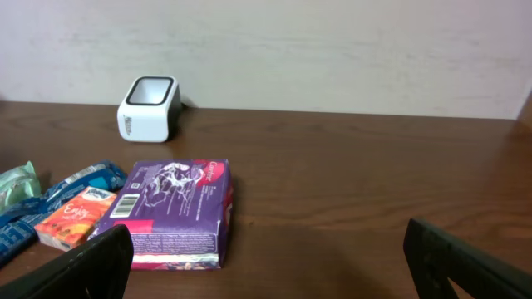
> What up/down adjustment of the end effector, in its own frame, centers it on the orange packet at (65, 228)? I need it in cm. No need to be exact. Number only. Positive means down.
12
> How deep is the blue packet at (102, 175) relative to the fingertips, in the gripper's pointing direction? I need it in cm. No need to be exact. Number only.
23
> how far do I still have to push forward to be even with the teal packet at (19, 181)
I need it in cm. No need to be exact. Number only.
20
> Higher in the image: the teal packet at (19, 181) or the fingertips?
The teal packet at (19, 181)
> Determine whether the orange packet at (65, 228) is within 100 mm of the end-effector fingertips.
No
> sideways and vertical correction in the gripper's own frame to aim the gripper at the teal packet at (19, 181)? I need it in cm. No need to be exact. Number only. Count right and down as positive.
(-29, 10)
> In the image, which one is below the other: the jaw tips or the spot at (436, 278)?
The spot at (436, 278)
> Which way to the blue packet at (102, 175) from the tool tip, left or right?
left
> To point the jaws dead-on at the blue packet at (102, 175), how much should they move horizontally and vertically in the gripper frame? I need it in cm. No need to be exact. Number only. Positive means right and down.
(-21, 11)
